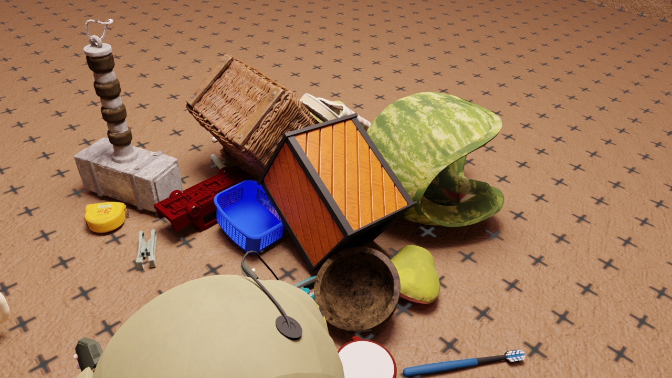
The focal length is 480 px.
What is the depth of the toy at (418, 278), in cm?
73.7
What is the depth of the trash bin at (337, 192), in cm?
75.3
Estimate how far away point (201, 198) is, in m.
0.813
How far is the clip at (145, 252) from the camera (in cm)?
77.5
